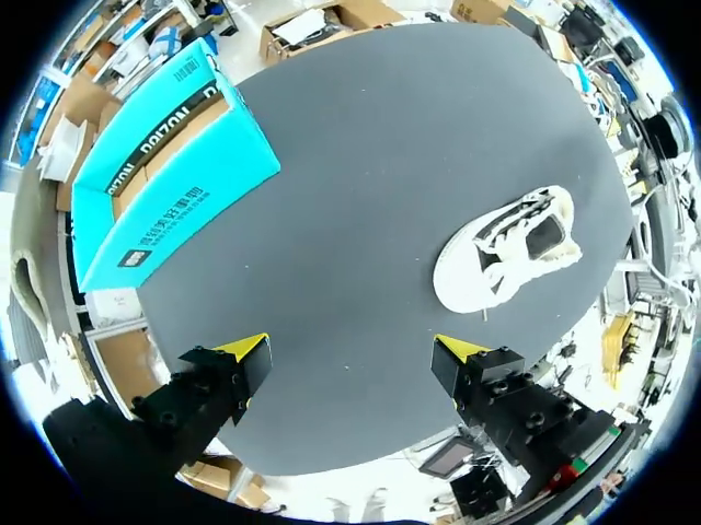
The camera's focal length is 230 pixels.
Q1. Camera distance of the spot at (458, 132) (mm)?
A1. The camera is 280 millimetres from the spot at (458, 132).

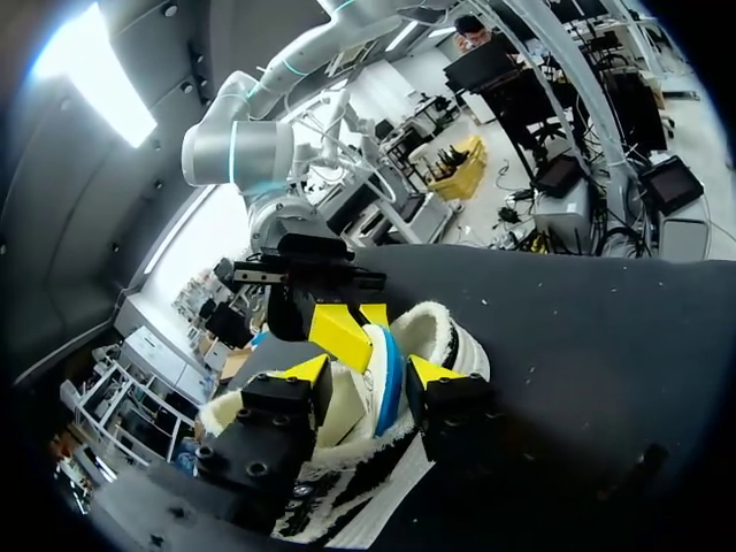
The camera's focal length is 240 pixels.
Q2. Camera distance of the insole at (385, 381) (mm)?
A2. The camera is 102 millimetres from the insole at (385, 381).

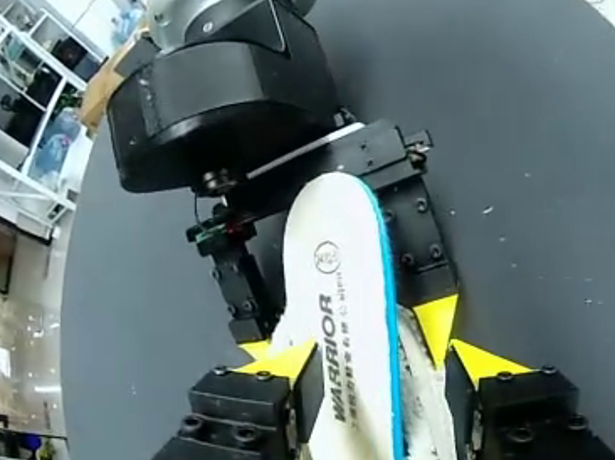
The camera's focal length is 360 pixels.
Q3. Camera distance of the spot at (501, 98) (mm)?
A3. The camera is 186 millimetres from the spot at (501, 98).

